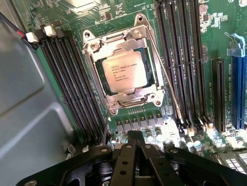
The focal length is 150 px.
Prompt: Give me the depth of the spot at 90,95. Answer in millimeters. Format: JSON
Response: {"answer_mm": 181}

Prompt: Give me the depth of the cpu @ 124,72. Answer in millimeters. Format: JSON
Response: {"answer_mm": 162}

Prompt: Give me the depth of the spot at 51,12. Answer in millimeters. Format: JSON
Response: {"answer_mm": 151}

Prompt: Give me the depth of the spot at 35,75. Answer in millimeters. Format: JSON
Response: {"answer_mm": 163}

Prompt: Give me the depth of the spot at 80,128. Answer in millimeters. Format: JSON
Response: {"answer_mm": 203}

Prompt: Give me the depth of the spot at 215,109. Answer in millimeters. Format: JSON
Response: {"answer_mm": 176}

